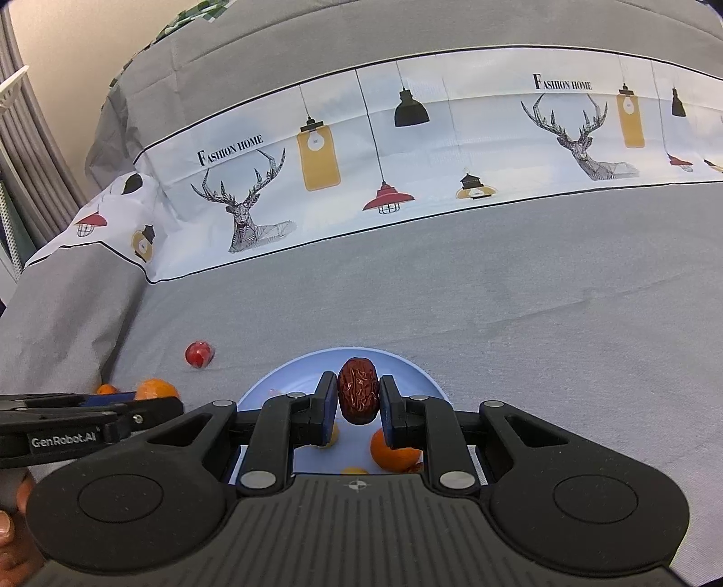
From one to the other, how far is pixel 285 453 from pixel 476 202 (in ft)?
1.545

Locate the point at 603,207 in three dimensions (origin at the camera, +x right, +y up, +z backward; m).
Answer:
(0.358, 0.140, -0.384)

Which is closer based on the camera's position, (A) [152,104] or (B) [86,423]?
(B) [86,423]

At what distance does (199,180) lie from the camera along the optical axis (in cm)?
56.8

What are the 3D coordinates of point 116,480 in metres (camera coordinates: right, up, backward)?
(-0.047, -0.035, -0.047)

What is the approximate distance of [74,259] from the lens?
396 mm

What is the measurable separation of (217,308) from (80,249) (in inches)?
10.93

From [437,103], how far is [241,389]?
20.27 inches

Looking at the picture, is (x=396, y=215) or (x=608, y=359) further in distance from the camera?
(x=396, y=215)

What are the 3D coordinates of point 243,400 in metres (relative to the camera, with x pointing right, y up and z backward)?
(-0.105, -0.090, -0.289)

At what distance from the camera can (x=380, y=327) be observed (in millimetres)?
347

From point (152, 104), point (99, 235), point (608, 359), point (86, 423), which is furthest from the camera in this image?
point (152, 104)

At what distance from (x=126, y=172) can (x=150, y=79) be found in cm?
25.5

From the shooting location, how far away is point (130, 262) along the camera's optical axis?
482 mm

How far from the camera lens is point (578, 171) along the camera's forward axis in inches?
17.84

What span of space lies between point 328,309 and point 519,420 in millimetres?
317

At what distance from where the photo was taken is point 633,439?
184 millimetres

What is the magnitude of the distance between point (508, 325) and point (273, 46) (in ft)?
1.845

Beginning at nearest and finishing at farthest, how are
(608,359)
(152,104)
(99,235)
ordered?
(608,359) < (99,235) < (152,104)

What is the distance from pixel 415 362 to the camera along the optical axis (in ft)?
1.002

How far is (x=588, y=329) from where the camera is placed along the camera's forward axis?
269mm

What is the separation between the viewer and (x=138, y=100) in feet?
1.551

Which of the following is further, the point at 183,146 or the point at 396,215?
the point at 183,146
